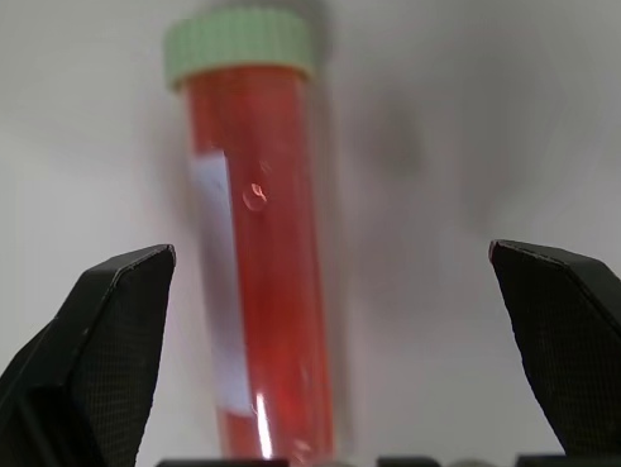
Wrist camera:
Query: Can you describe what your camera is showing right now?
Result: A red tube with a pale green cap and a whitish label lies on a pale surface, with black gripper fingers on either side.
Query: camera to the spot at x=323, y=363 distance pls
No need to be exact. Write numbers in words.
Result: twelve centimetres
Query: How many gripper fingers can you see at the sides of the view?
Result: Two fingers
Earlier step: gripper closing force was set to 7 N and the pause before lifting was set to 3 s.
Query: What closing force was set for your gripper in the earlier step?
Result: The gripper closing force was set to 7 N.
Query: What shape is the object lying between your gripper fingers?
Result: A long cylinder
